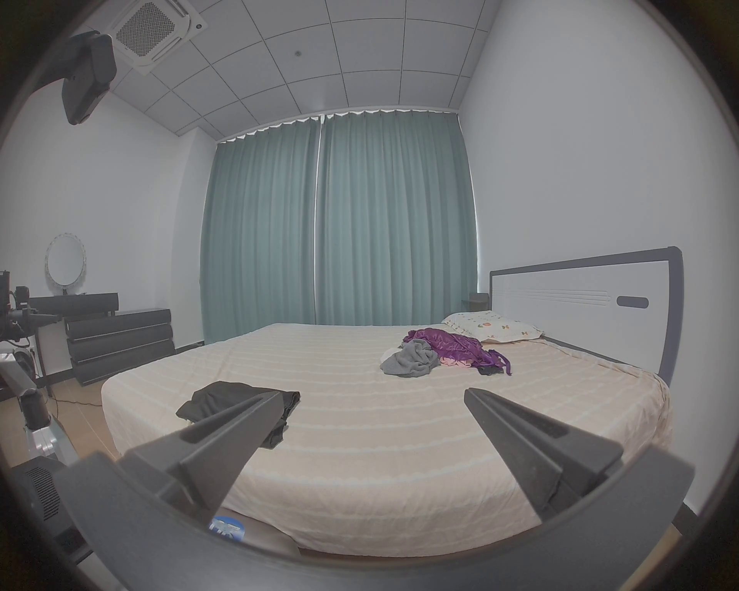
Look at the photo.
From the camera's point of view, is the spot at pixel 513,288 or the spot at pixel 249,276 farther away? Answer: Of the two, the spot at pixel 249,276 and the spot at pixel 513,288, the farther is the spot at pixel 249,276.
How far is the spot at pixel 393,121 from where the picture was taken? Answer: The spot at pixel 393,121 is at a depth of 6.2 feet.
Next: the spot at pixel 222,406 or the spot at pixel 417,448, which is closer to the camera? Answer: For the spot at pixel 222,406 versus the spot at pixel 417,448, closer to the camera is the spot at pixel 417,448.
Give the depth of the spot at pixel 247,251 relative to the camera. Answer: The camera is separated from the spot at pixel 247,251 by 6.8 feet.
